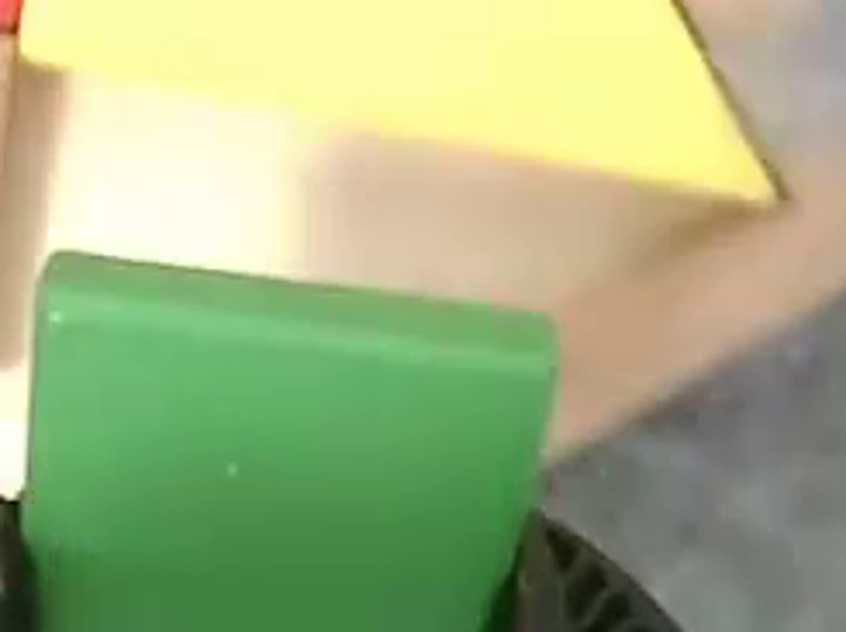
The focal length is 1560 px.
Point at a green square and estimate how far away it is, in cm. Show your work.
Pixel: (277, 499)
Endpoints: (30, 476), (516, 536)
Size in the image = √((516 − 30)² + (536 − 476)²) = 490 px
Physical size ≈ 3.6 cm
Depth = focal length × physical size / size in the image = 1560 × 3.6 / 490 = 11.5 cm
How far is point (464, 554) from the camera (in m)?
0.117
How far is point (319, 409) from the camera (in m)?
0.113
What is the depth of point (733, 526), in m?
0.166
